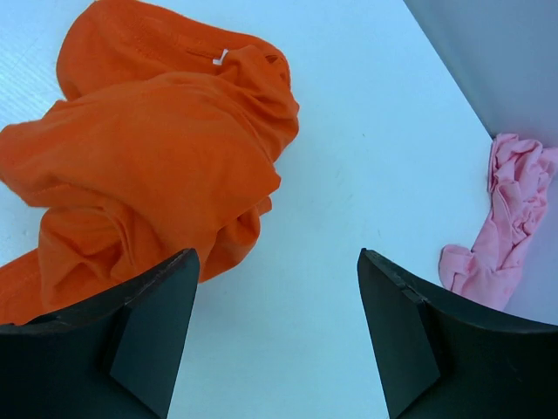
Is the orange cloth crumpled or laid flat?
The orange cloth is crumpled.
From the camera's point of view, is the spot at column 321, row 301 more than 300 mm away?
Yes
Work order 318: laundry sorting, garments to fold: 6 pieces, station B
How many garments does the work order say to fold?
6 pieces
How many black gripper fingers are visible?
Two gripper fingers
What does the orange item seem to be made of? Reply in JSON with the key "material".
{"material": "fabric"}
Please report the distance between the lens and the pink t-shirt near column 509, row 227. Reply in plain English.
The camera sees the pink t-shirt near column 509, row 227 at a depth of 518 mm.
